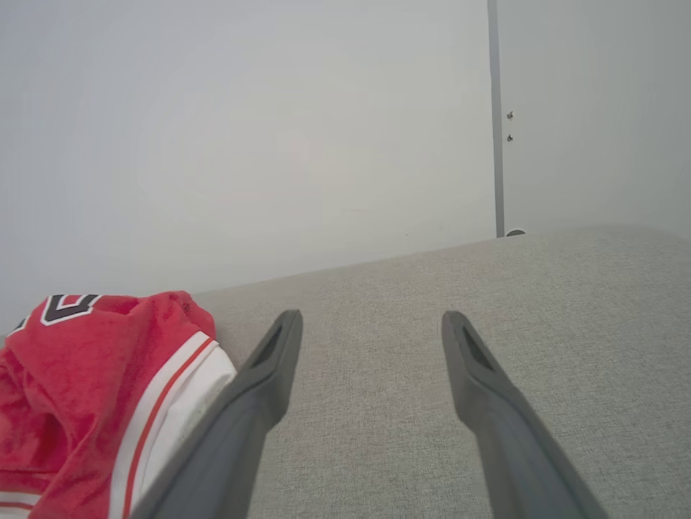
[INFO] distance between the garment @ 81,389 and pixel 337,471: 15.4 cm.
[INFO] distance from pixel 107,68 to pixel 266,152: 26.8 cm.
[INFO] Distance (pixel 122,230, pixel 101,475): 57.3 cm.
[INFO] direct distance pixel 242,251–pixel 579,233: 55.1 cm.
